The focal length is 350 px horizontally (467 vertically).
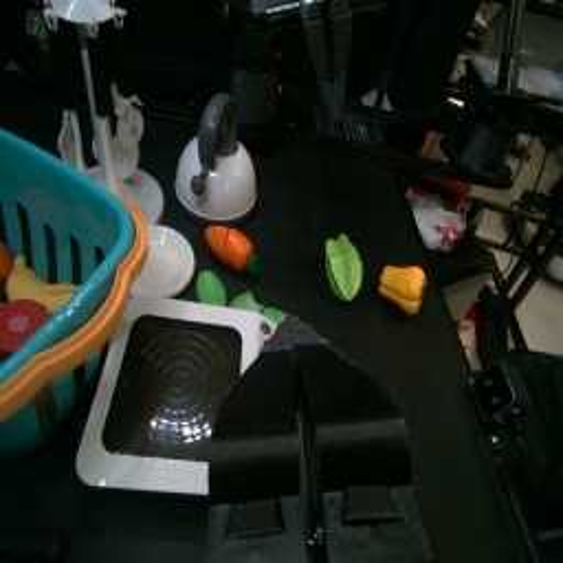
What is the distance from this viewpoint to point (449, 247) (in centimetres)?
80.2

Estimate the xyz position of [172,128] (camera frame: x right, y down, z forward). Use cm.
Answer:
(-18.9, -20.3, 59.3)

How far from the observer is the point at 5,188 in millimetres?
327

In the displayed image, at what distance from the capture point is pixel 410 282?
42.9 cm

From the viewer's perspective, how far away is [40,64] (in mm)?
620

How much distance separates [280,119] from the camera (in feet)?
2.13

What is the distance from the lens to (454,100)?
0.82 metres

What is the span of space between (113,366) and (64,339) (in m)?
0.09

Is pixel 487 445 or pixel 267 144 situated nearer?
pixel 487 445

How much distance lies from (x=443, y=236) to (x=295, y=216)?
0.45 m

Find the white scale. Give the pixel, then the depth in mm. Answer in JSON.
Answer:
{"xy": [181, 388], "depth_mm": 308}

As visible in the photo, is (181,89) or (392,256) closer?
(392,256)

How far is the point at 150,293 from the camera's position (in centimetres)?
39.0

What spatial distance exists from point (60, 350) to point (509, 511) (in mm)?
406

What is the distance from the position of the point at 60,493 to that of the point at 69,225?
0.18m

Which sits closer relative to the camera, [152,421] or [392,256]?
[152,421]

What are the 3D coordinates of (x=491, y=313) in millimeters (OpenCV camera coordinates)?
(847, 87, 1384)

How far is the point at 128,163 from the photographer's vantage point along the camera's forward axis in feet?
1.48
